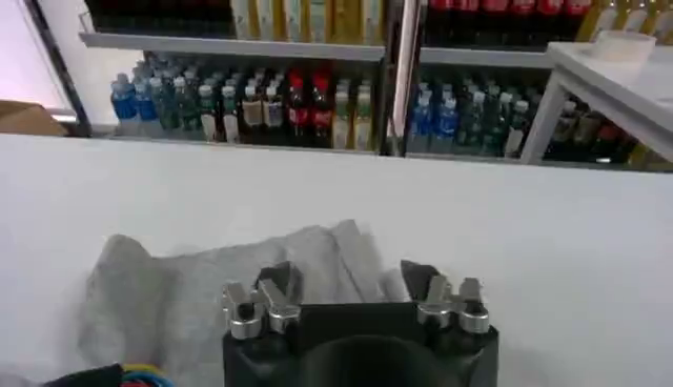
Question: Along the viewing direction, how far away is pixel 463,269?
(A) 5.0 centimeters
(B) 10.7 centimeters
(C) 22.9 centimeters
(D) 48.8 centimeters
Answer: (C) 22.9 centimeters

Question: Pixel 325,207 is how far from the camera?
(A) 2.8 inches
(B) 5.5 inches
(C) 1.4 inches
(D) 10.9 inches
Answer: (D) 10.9 inches

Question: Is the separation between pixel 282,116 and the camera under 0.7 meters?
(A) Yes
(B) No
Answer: (B) No

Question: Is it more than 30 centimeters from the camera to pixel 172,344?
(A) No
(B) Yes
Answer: (A) No

